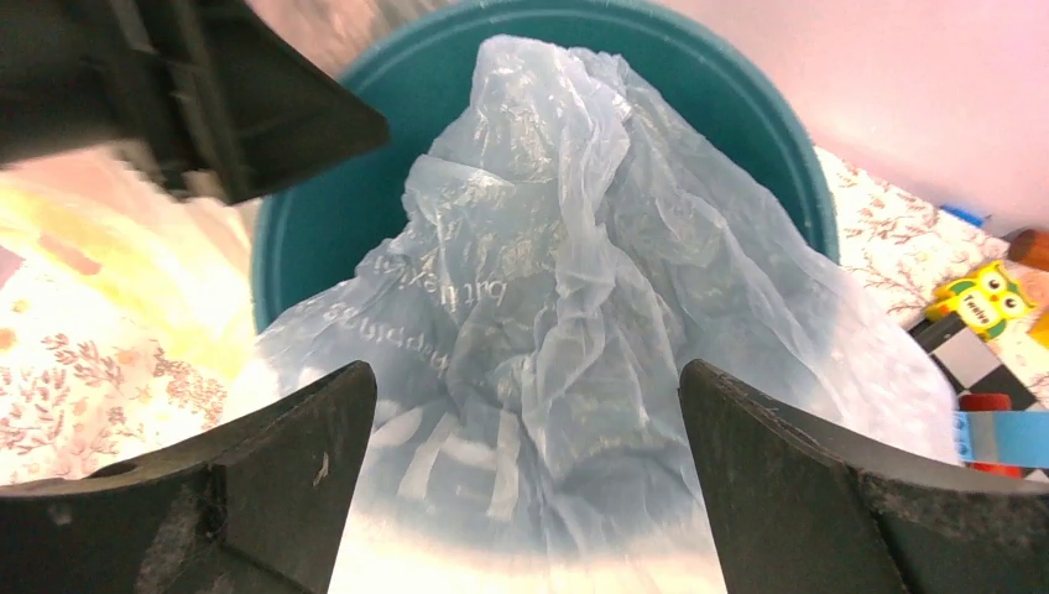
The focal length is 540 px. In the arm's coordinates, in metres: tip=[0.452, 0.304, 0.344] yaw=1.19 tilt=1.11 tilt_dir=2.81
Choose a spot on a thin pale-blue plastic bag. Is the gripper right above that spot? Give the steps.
Thin pale-blue plastic bag: at (599, 260)
Going straight down, the gripper lands at: (542, 384)
Gap right in the picture ≈ 0.023 m
Gap up in the picture ≈ 0.046 m
Picture right, in the arm's axes = (cos(yaw), sin(yaw)) = (cos(1.19), sin(1.19)) = (0.372, 0.928)
Picture up, in the arm's axes = (-sin(yaw), cos(yaw)) = (-0.928, 0.372)
Move = gap right · picture right + gap up · picture up = 0.023 · (0.372, 0.928) + 0.046 · (-0.928, 0.372) = (-0.034, 0.038) m
Goal = tip + move = (0.452, 0.304) + (-0.034, 0.038) = (0.418, 0.342) m
Length of the move = √((-0.034)² + 0.038²) = 0.051 m
Lined up (within 0.02 m)? 0.051 ≥ 0.02, so no
